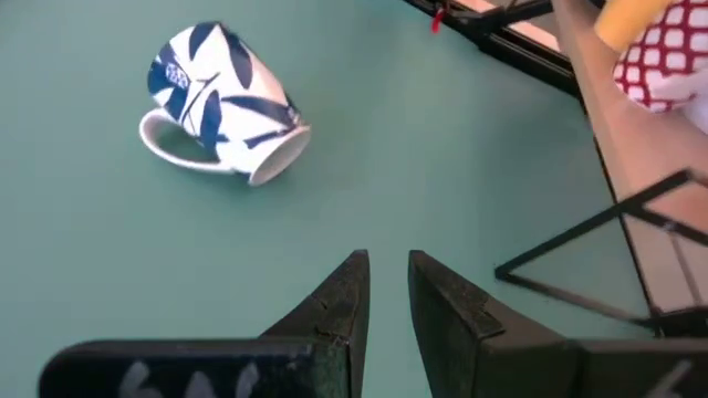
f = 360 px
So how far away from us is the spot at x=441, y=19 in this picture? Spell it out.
fifty-eight centimetres

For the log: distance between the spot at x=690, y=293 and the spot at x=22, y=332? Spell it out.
sixty-one centimetres

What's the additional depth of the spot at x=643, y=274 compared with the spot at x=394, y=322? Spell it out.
fourteen centimetres

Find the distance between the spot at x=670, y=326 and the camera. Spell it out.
thirty-eight centimetres

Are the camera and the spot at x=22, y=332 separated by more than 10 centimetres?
yes

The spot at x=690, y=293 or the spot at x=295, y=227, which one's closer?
the spot at x=295, y=227

